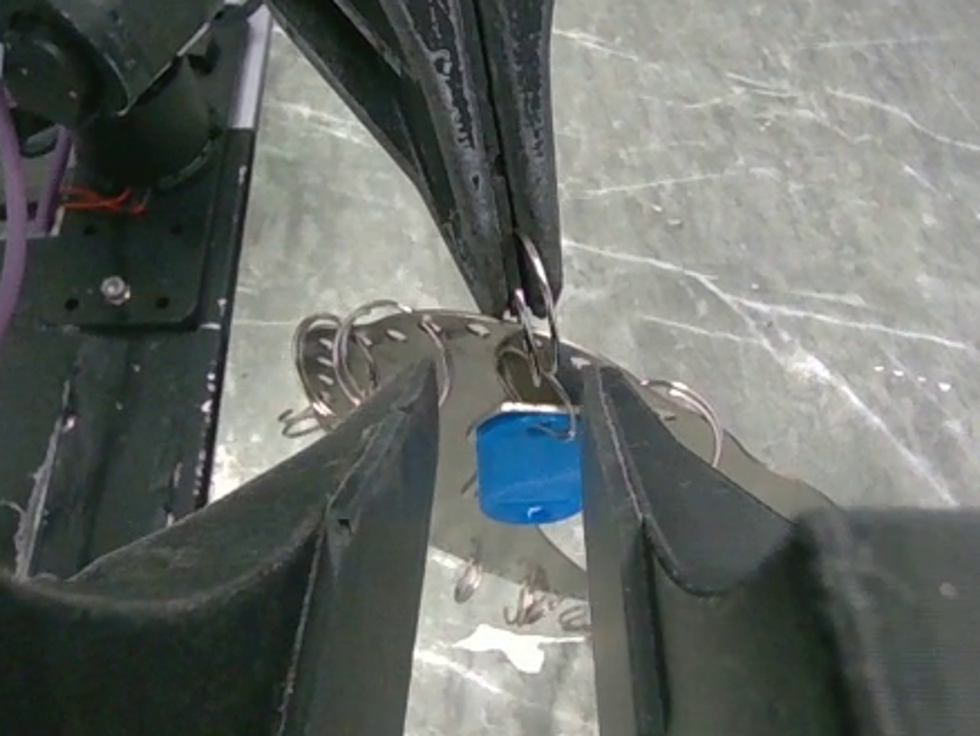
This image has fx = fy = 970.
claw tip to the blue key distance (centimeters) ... 1.2
